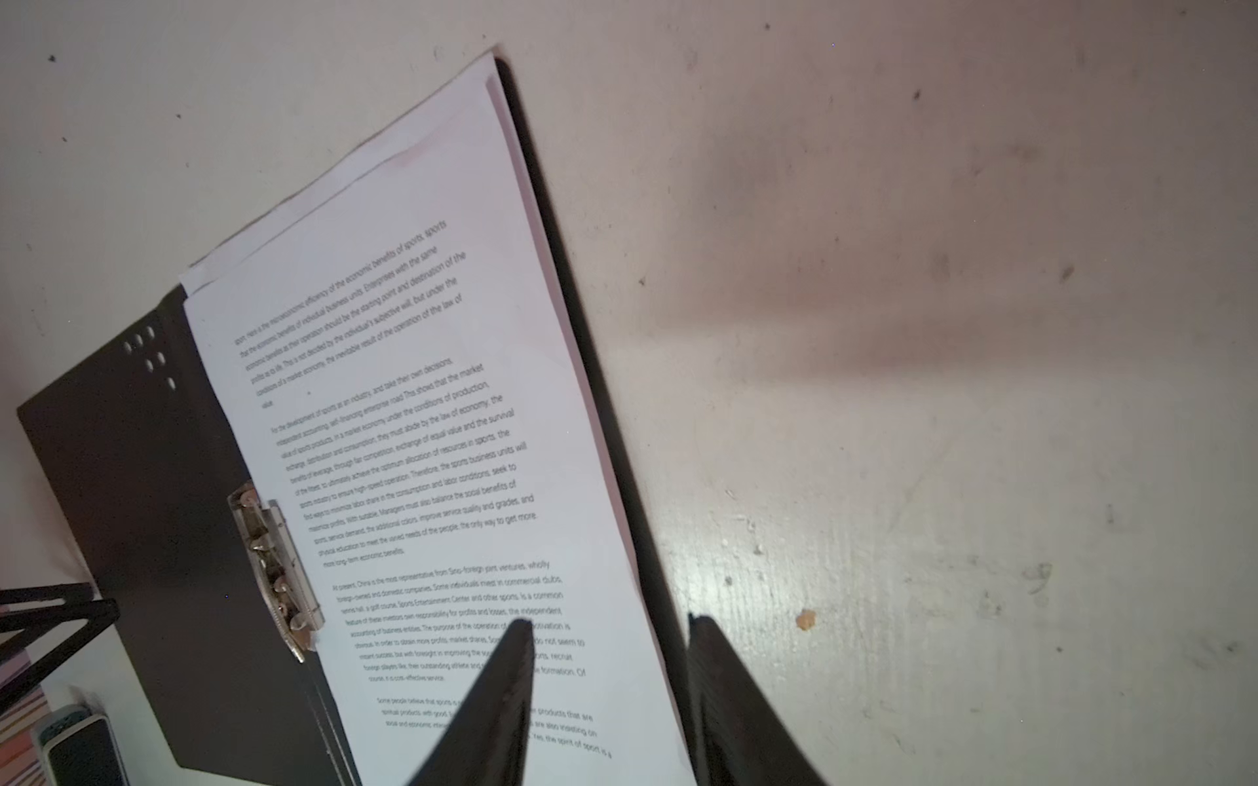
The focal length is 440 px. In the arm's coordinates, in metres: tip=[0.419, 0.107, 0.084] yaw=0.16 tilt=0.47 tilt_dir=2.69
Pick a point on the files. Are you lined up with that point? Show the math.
Files: at (422, 443)
Going straight down, the gripper lands at: (676, 502)
Offset right in the picture ~ -0.113 m
Offset up in the picture ~ 0.008 m
Picture right, in the arm's axes = (cos(yaw), sin(yaw)) = (cos(0.16), sin(0.16)) = (0.987, 0.159)
Picture up, in the arm's axes = (-sin(yaw), cos(yaw)) = (-0.159, 0.987)
Move = offset right * picture right + offset up * picture up = -0.113 * (0.987, 0.159) + 0.008 * (-0.159, 0.987) = (-0.113, -0.010) m
Goal = tip + move = (0.419, 0.107) + (-0.113, -0.010) = (0.306, 0.097) m
Length of the move = sqrt((-0.113)**2 + (-0.010)**2) = 0.113 m
Lined up (within 0.02 m)? 0.113 >= 0.02, so no
